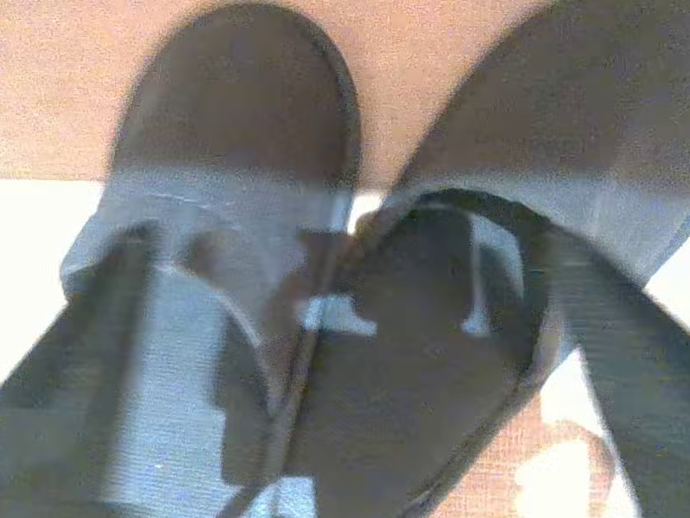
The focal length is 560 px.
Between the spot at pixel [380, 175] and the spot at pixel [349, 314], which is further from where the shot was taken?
Looks like the spot at pixel [380, 175].
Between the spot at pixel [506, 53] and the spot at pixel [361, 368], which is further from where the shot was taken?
Looks like the spot at pixel [506, 53].
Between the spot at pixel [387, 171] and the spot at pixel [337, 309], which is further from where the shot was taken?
Looks like the spot at pixel [387, 171].
